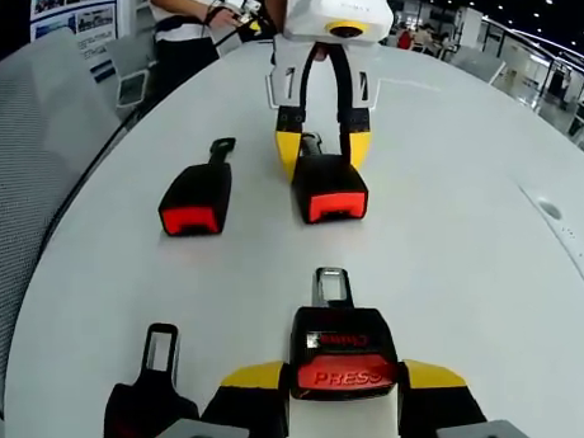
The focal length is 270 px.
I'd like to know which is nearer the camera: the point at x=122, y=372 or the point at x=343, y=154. the point at x=122, y=372
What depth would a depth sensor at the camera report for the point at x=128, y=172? approx. 29.2 cm
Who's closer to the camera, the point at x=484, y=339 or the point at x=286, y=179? the point at x=484, y=339
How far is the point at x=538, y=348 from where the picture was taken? approx. 11.7 cm
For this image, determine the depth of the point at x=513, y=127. approx. 45.6 cm
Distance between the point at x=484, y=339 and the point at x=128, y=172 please approx. 39.5 cm
